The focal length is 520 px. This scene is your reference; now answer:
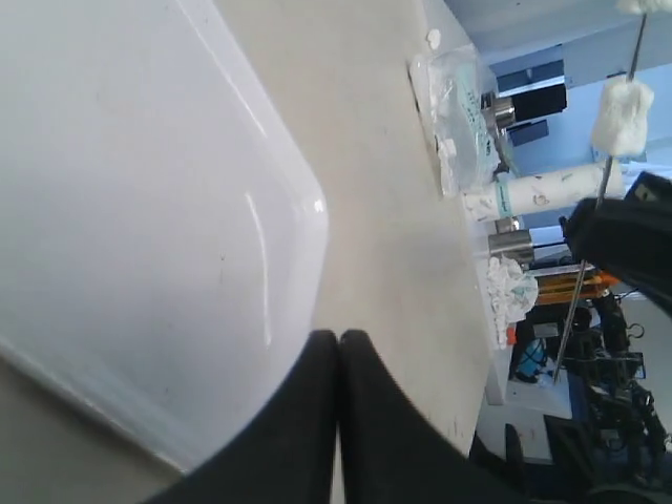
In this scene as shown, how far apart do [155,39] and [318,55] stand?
20.9 cm

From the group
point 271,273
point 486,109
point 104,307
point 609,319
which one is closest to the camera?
point 104,307

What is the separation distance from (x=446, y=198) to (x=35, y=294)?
0.68m

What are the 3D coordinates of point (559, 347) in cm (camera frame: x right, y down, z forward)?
(67.5, 35.7, 156.5)

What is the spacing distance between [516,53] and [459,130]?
43.97 inches

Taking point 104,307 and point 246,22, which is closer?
point 104,307

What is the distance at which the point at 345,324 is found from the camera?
0.36 m

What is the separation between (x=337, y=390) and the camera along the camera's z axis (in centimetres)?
9.6

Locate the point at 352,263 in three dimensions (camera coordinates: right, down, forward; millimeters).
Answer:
(14, 27, 396)

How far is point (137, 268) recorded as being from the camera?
0.19 meters

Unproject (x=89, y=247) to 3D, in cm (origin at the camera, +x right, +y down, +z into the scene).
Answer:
(-8.2, 0.6, 17.6)

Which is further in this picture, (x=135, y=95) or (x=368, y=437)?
(x=135, y=95)

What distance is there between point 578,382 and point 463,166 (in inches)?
43.03

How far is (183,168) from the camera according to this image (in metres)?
0.23

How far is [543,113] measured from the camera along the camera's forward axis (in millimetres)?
5560

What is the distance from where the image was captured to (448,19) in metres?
1.12

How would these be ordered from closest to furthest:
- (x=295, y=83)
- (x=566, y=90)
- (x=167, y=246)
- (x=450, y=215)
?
(x=167, y=246) → (x=295, y=83) → (x=450, y=215) → (x=566, y=90)

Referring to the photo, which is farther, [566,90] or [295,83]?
[566,90]

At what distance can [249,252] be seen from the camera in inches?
10.33

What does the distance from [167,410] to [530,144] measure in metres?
6.21

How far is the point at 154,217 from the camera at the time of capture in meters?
0.21

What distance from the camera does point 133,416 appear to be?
6.91 inches

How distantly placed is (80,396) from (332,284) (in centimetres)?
21.2
